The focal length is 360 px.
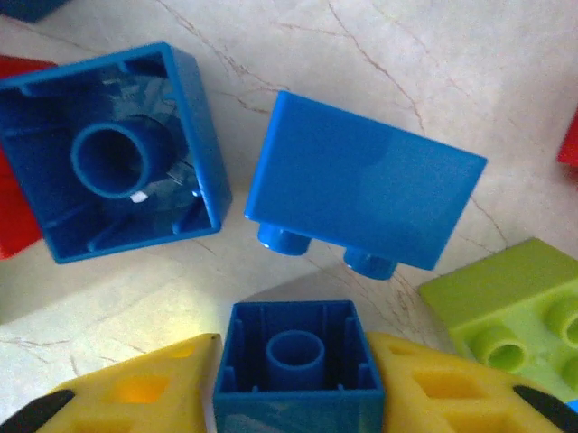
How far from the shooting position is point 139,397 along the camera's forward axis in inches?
2.83

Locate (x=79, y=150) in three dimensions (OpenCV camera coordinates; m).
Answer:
(-0.035, -0.012, 0.060)

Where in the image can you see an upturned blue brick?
(297,361)

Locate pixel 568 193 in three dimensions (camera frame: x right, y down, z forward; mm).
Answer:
(68, -6, 84)

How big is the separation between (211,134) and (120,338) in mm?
63

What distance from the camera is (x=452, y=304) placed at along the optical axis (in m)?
0.082

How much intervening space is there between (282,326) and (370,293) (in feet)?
0.081

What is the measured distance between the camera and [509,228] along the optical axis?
8.7 centimetres

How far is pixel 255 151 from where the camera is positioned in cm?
8.0

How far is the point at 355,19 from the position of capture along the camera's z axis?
7.2 cm

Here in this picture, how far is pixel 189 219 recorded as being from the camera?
0.230 ft

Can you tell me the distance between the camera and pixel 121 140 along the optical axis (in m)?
0.072

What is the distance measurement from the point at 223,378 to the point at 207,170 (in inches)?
1.61

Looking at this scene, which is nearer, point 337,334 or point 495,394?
point 495,394

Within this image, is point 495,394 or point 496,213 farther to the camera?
point 496,213

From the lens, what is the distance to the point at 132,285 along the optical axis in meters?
0.091

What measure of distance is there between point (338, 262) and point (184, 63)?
5.7cm
